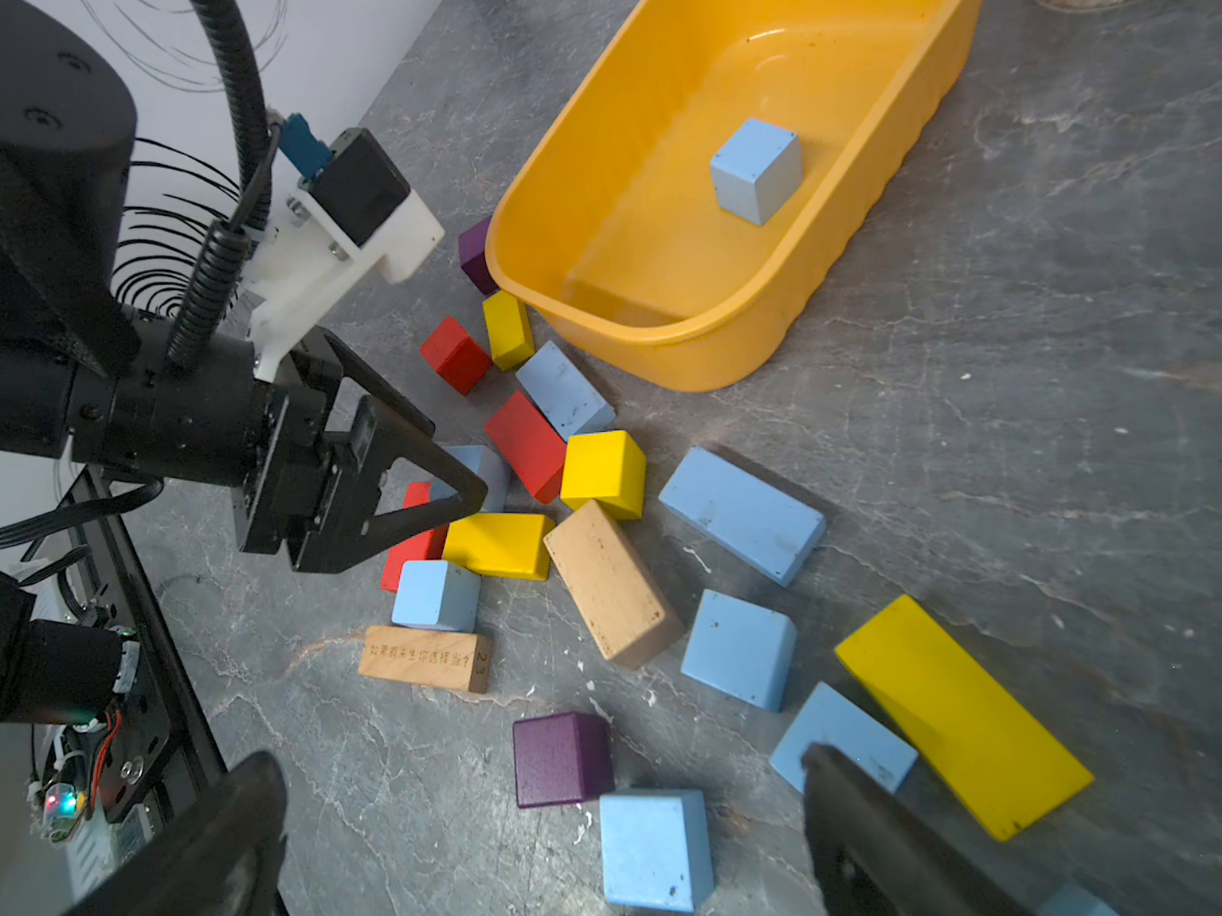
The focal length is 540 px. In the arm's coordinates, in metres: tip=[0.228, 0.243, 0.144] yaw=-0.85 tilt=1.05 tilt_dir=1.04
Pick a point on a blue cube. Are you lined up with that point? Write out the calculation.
Blue cube: at (655, 850)
Going straight down, the gripper lands at: (715, 780)
Gap right in the image ≈ -0.015 m
Gap up in the image ≈ -0.019 m
Image right, in the arm's axes = (cos(yaw), sin(yaw)) = (cos(-0.85), sin(-0.85)) = (0.660, -0.751)
Image up, in the arm's axes = (-sin(yaw), cos(yaw)) = (0.751, 0.660)
Move = gap right · image right + gap up · image up = -0.015 · (0.660, -0.751) + (-0.019) · (0.751, 0.660) = (-0.024, -0.001) m
New position = tip + move = (0.228, 0.243) + (-0.024, -0.001) = (0.204, 0.242) m
Length of the move = √((-0.024)² + (-0.001)²) = 0.024 m
Lined up (within 0.02 m)? 0.024 ≥ 0.02, so no
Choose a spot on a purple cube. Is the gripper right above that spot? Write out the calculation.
Purple cube: at (560, 758)
Going straight down, the gripper lands at: (715, 780)
Gap right in the image ≈ -0.049 m
Gap up in the image ≈ 0.006 m
Image right, in the arm's axes = (cos(yaw), sin(yaw)) = (cos(-0.85), sin(-0.85)) = (0.660, -0.751)
Image up, in the arm's axes = (-sin(yaw), cos(yaw)) = (0.751, 0.660)
Move = gap right · image right + gap up · image up = -0.049 · (0.660, -0.751) + 0.006 · (0.751, 0.660) = (-0.028, 0.041) m
New position = tip + move = (0.228, 0.243) + (-0.028, 0.041) = (0.200, 0.284) m
Length of the move = √((-0.028)² + 0.041²) = 0.050 m
Lined up (within 0.02 m)? 0.050 ≥ 0.02, so no
